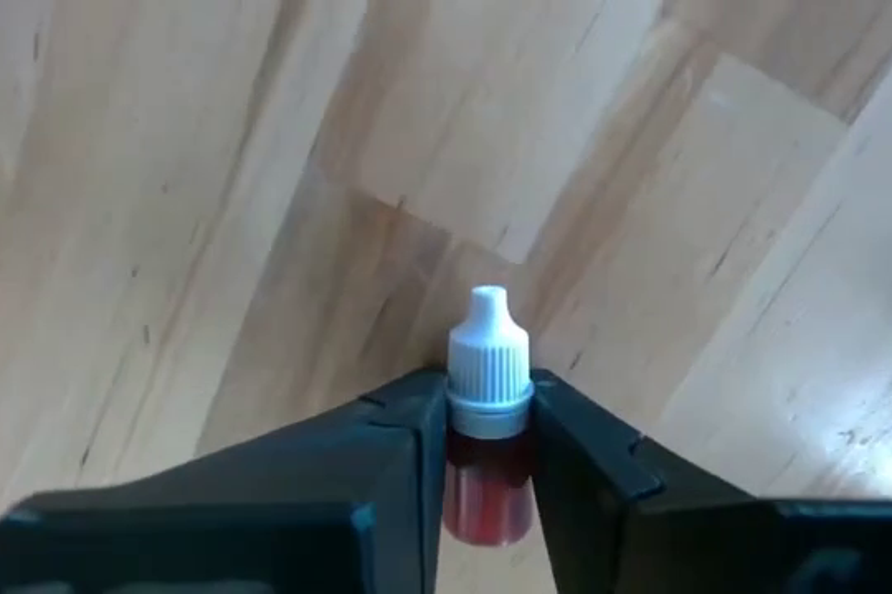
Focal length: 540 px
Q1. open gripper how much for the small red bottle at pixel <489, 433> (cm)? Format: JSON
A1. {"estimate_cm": 1.3}

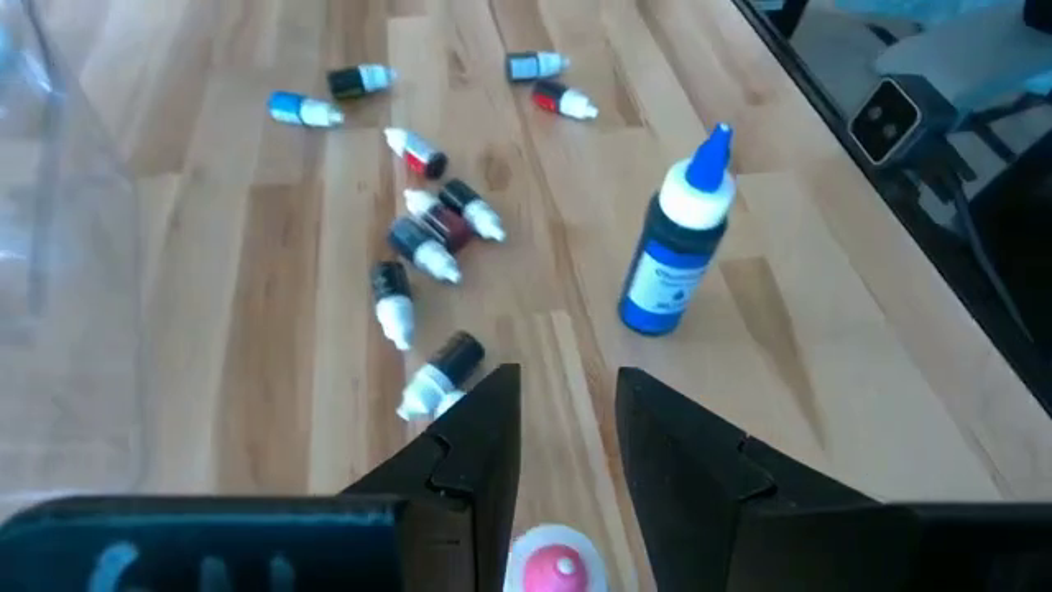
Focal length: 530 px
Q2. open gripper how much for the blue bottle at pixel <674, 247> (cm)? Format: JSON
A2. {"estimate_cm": 3.2}

